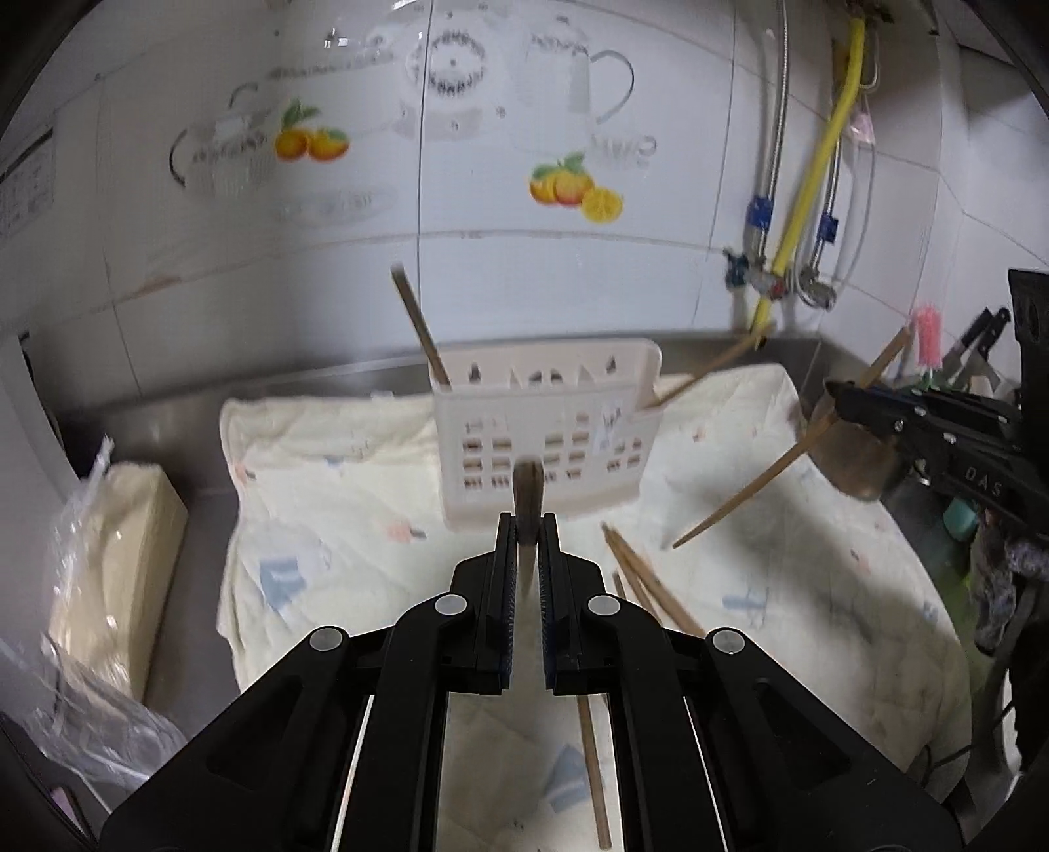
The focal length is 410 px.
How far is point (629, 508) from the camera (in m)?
0.378
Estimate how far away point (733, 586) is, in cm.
30.2
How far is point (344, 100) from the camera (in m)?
0.222
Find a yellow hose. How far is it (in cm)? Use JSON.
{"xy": [803, 202], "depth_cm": 36.7}
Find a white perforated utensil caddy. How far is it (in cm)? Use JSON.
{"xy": [566, 404], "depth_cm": 28.4}
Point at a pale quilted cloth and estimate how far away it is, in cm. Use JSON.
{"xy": [340, 537], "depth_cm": 31.3}
